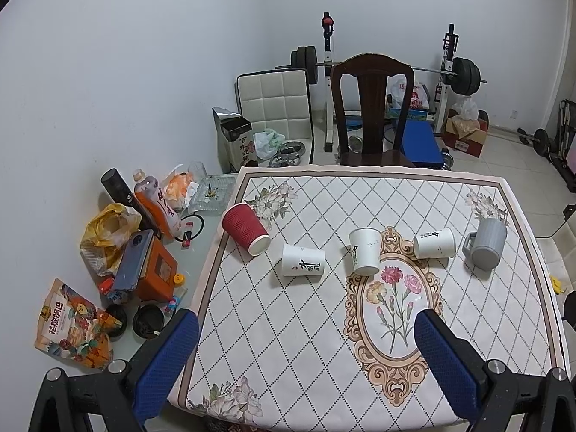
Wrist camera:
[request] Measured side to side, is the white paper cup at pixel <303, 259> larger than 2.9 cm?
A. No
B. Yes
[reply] B. Yes
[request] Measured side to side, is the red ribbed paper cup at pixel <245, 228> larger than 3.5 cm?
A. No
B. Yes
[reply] B. Yes
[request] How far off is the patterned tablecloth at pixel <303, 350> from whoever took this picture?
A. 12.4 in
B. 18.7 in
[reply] B. 18.7 in
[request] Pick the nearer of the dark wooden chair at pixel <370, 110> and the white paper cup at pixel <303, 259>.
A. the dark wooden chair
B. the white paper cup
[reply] B. the white paper cup
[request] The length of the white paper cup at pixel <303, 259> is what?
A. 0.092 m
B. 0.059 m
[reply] A. 0.092 m
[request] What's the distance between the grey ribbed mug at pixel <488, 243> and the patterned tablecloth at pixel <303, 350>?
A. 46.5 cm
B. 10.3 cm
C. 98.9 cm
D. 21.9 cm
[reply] A. 46.5 cm
